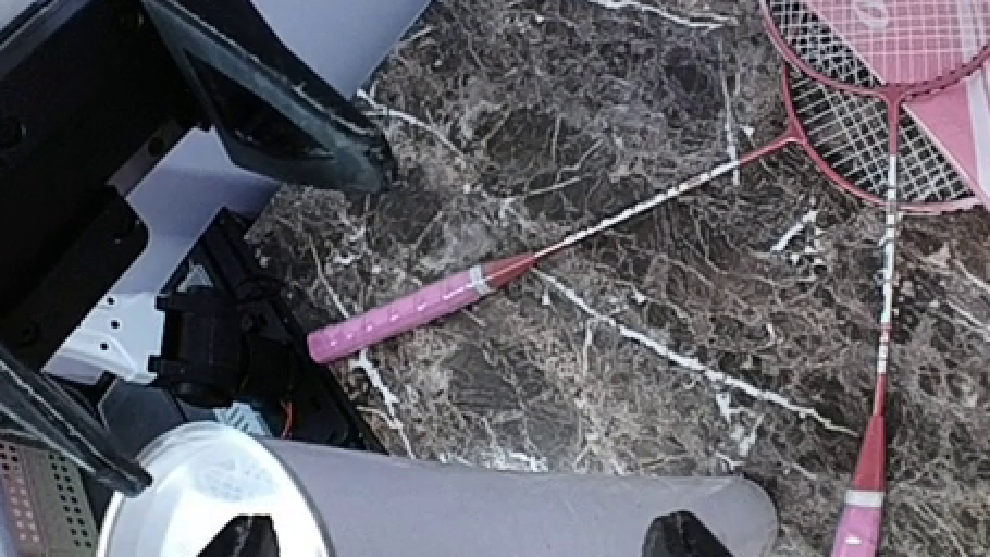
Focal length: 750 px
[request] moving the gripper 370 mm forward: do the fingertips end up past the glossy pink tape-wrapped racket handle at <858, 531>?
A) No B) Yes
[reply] B
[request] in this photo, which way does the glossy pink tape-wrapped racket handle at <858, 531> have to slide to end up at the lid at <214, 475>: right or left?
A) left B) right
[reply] A
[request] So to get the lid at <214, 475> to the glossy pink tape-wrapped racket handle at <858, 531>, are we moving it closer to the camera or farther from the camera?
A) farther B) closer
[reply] A
